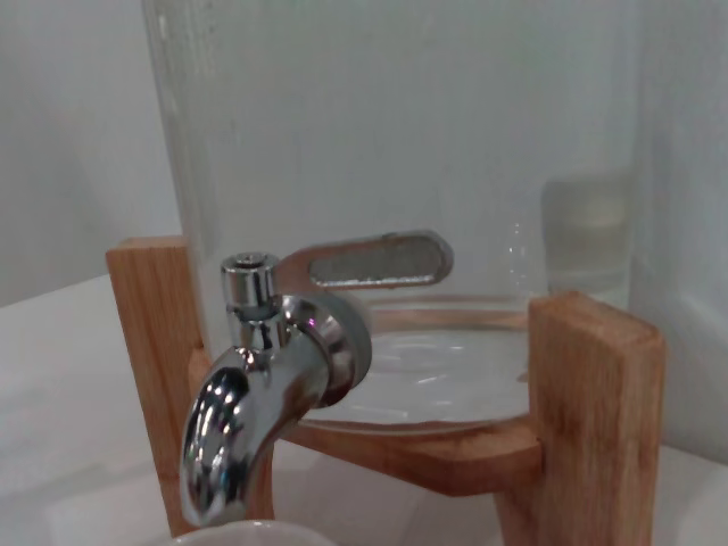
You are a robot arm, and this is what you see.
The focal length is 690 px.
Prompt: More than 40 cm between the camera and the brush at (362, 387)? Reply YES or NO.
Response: Not found.

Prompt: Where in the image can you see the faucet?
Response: (256, 377)

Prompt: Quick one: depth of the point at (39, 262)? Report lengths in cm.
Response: 86.7

